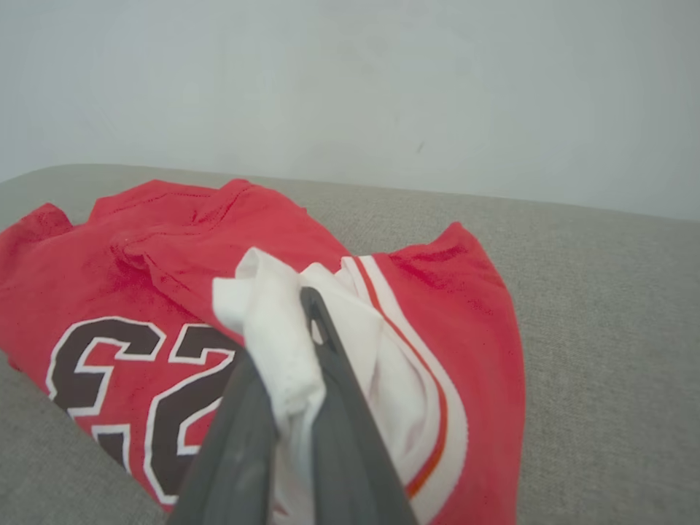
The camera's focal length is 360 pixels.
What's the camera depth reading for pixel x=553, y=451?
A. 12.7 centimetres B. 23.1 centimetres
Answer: A
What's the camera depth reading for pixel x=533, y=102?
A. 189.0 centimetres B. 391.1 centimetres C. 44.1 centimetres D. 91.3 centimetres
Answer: C
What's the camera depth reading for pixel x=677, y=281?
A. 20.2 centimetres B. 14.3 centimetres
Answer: A
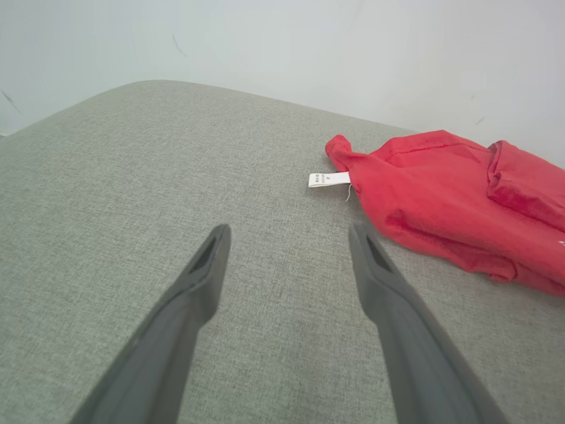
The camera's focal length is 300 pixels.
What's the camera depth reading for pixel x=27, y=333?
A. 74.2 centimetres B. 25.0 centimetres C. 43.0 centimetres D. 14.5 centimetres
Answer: D
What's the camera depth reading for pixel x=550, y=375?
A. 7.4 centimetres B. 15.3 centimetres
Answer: B
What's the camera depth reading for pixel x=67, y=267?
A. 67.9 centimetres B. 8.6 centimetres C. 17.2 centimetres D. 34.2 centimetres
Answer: C
